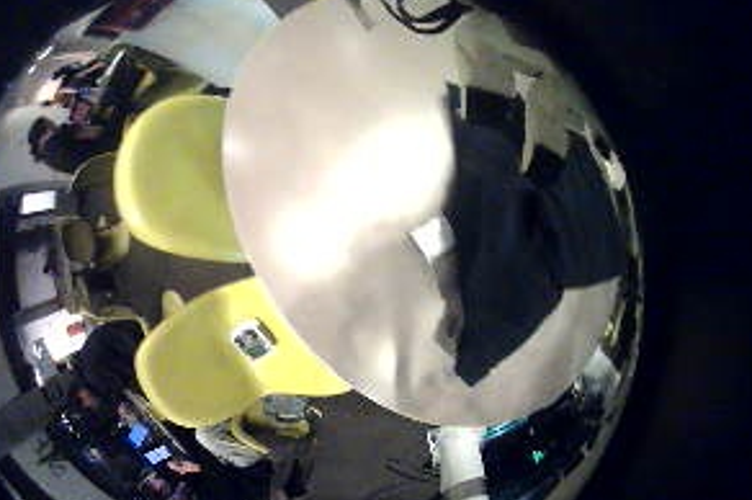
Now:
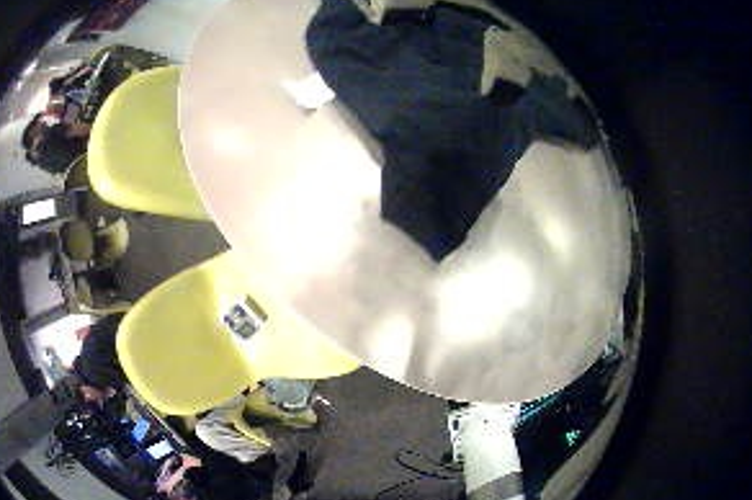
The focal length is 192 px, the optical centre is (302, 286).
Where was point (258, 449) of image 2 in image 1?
[255, 456]
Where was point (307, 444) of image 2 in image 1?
[300, 452]
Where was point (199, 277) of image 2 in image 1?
[218, 300]
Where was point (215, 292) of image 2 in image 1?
[230, 315]
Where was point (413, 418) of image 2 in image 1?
[400, 431]
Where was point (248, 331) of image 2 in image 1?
[258, 352]
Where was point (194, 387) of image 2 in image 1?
[206, 404]
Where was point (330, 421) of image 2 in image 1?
[322, 431]
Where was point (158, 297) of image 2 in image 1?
[179, 319]
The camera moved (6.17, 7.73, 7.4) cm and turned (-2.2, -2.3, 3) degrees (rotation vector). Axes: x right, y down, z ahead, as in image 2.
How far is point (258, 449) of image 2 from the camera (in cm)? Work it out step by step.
Match in image 1: (255, 456)
Lens distortion: too large to triangulate
Depth by eye ~ 88.3 cm
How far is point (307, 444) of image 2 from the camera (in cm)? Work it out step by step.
Match in image 1: (300, 452)
Lens distortion: too large to triangulate
Depth by eye ~ 135.2 cm
